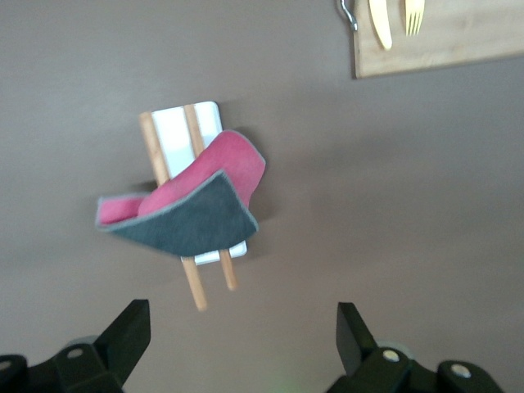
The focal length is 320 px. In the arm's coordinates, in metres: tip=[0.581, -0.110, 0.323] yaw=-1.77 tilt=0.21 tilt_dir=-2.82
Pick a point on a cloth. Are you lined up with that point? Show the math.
Cloth: at (193, 210)
Where the gripper would land: (235, 200)
Gap right in the picture ≈ -0.048 m
Gap up in the picture ≈ 0.000 m
Picture right, in the arm's axes = (cos(yaw), sin(yaw)) = (cos(-1.77), sin(-1.77)) = (-0.198, -0.980)
Picture up, in the arm's axes = (-sin(yaw), cos(yaw)) = (0.980, -0.198)
Move = gap right * picture right + gap up * picture up = -0.048 * (-0.198, -0.980) + 0.000 * (0.980, -0.198) = (0.010, 0.047) m
New position = tip + move = (0.581, -0.110) + (0.010, 0.047) = (0.591, -0.063) m
Distance to move = sqrt(0.010^2 + 0.047^2) = 0.048 m
Lined up (within 0.02 m)? 0.048 >= 0.02, so no
